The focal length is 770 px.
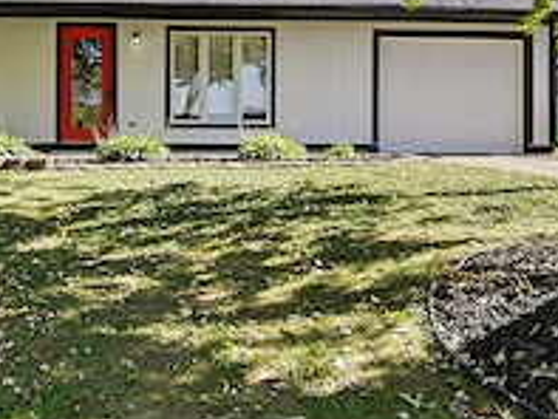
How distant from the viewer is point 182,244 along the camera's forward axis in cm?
535

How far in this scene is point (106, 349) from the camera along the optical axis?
11.2ft

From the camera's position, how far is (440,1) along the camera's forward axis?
1372cm

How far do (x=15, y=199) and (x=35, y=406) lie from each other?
431cm

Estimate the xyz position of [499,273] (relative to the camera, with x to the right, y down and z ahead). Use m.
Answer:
(1.12, 0.31, 4.48)

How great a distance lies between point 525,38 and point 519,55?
0.30 m

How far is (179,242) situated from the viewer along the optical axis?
542 cm

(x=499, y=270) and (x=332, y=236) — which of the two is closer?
(x=499, y=270)

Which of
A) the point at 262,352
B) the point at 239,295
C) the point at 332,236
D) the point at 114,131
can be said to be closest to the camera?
the point at 262,352

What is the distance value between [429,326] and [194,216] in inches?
113

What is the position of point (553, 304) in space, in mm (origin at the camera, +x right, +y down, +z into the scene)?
(1187, 405, 3878)

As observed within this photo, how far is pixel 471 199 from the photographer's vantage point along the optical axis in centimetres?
751

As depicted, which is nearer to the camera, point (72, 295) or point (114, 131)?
point (72, 295)

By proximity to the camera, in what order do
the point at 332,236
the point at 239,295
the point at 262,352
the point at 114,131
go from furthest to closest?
1. the point at 114,131
2. the point at 332,236
3. the point at 239,295
4. the point at 262,352

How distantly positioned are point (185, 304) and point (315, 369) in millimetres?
983

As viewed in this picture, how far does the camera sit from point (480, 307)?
13.1 feet

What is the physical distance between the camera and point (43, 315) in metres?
3.79

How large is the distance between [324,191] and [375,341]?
14.3 ft

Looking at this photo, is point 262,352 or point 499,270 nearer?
point 262,352

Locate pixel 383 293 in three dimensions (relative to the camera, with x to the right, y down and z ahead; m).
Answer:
(0.51, 0.42, 4.36)

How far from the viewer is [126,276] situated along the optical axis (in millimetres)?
4538

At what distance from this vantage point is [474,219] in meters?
6.35

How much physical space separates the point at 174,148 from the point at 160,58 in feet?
5.08
